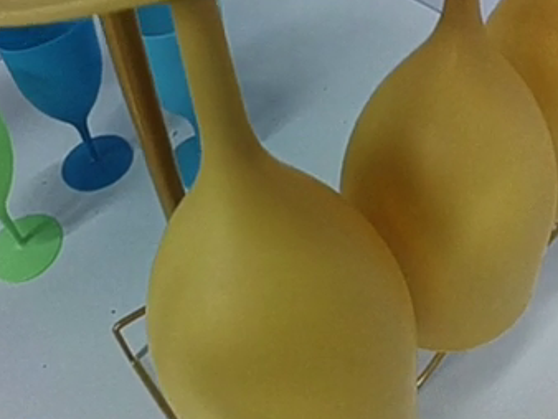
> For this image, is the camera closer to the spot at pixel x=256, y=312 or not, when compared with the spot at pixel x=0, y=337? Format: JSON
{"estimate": true}
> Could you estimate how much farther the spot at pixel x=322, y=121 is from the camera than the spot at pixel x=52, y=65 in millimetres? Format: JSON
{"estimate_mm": 145}
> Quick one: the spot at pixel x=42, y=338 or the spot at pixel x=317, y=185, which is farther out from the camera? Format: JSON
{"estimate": "spot at pixel x=42, y=338"}
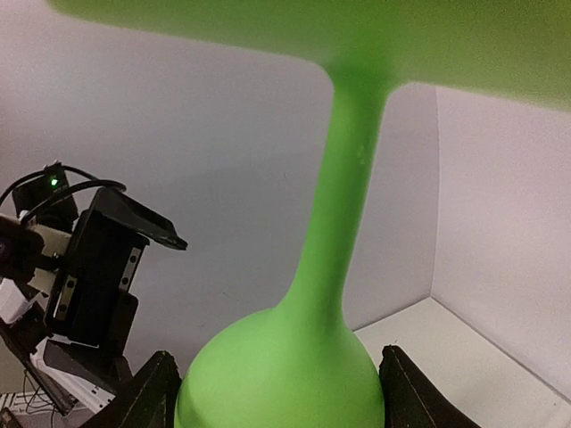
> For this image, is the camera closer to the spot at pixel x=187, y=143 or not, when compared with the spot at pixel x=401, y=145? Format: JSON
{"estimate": true}
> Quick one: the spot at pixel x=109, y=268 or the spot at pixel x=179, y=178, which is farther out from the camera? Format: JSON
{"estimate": "spot at pixel x=179, y=178"}
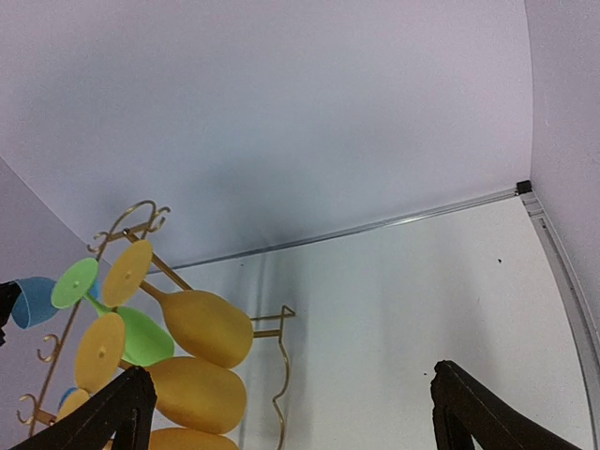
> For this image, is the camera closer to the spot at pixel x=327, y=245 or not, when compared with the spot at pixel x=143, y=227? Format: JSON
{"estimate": false}
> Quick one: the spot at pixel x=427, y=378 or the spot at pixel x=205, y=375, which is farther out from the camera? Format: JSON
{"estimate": "spot at pixel x=427, y=378"}
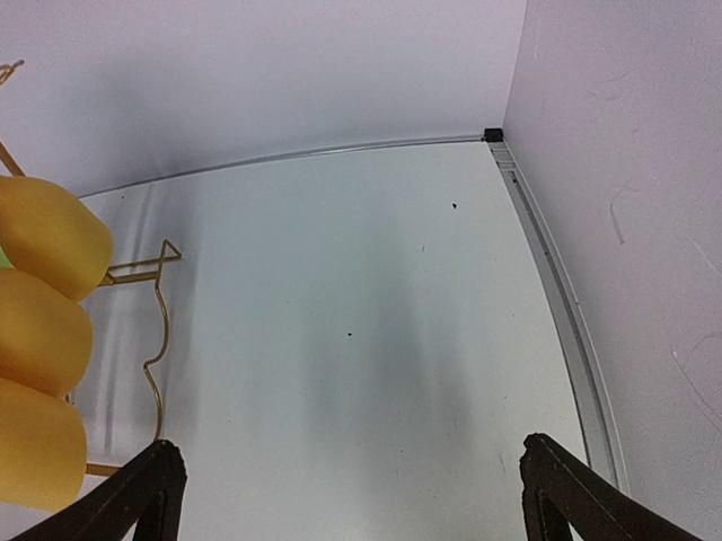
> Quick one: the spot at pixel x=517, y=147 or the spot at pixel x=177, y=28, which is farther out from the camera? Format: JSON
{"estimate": "spot at pixel x=517, y=147"}
